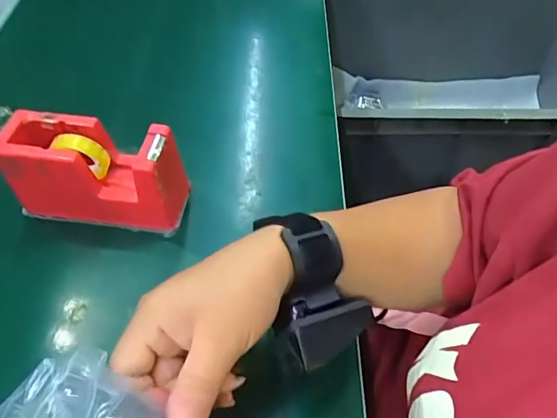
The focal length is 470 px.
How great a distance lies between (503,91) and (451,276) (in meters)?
0.863

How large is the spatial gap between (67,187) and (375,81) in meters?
0.770

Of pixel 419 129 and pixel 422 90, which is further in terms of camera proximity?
pixel 422 90

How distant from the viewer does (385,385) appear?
0.412m

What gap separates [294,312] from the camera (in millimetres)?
269

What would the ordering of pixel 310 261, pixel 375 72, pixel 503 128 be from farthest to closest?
pixel 375 72, pixel 503 128, pixel 310 261

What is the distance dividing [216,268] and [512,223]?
0.160 meters

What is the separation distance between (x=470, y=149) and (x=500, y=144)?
39mm

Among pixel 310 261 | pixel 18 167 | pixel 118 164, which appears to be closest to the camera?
pixel 310 261

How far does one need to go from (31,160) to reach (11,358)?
0.318m

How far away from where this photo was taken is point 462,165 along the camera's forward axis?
66.8 centimetres

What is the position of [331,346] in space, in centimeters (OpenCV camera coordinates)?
(3.0, 7.8, 26.2)

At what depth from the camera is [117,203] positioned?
0.372 m

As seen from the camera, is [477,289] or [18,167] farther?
[18,167]

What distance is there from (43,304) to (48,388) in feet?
1.245

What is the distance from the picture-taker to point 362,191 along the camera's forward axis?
724 millimetres

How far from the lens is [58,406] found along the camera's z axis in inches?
8.27

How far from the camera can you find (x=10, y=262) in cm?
54.2

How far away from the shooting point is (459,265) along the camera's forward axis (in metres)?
0.294

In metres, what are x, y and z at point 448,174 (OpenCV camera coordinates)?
(0.255, -0.051, 0.686)

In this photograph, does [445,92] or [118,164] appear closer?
[118,164]

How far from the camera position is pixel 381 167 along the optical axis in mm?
684

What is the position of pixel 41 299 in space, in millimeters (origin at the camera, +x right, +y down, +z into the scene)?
(-275, 105, 553)
